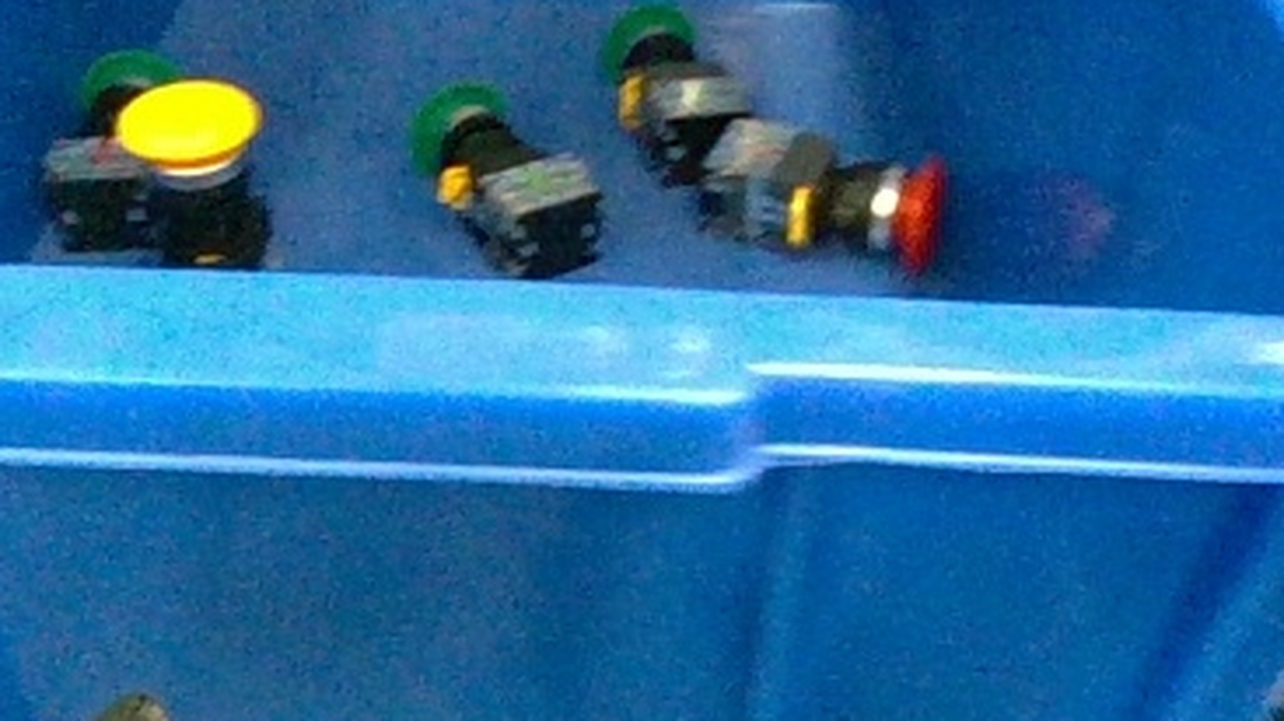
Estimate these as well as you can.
Moving the red button at pixel column 911, row 215 away from the photo's centre by pushing: which side is the pusher on, left or right?
Left
Slicing the image top to bottom at a point between the yellow button at pixel column 190, row 120 and the red button at pixel column 911, row 215, would the yellow button at pixel column 190, row 120 be in the right or left half?
Left
Would the right arm have the shorter reach to the yellow button at pixel column 190, row 120, if arms stood at the photo's left and right edges?
No
